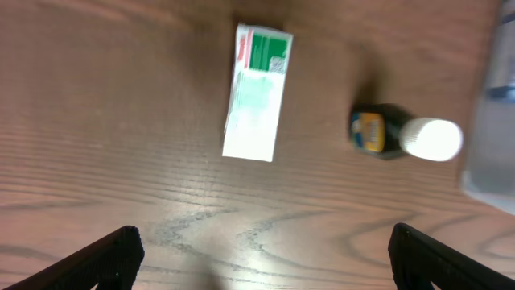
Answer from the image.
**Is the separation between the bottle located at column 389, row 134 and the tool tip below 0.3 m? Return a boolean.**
true

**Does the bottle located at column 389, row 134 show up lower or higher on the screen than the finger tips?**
higher

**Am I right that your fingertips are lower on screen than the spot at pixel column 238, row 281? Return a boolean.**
false

